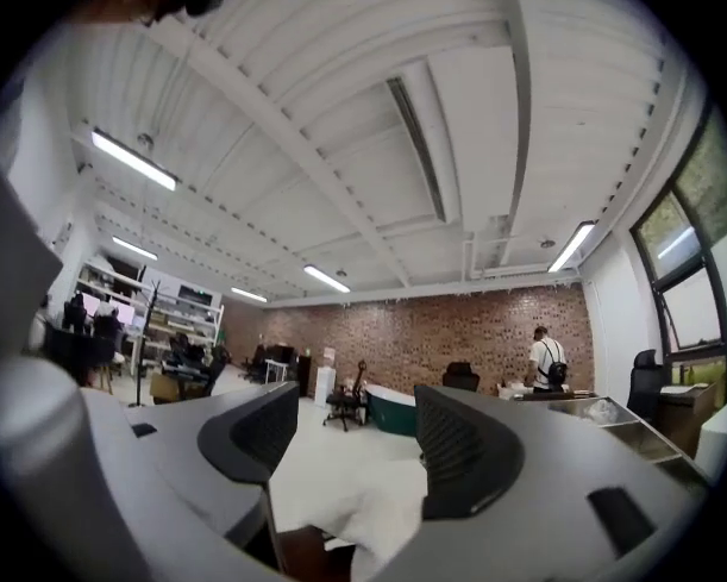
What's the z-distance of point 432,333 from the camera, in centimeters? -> 356.2 centimeters
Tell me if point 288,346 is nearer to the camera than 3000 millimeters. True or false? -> false
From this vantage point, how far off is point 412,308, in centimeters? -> 392.3 centimeters
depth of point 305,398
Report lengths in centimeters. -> 428.2 centimeters
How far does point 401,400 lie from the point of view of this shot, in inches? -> 116.7 inches
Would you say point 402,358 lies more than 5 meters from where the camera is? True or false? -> false
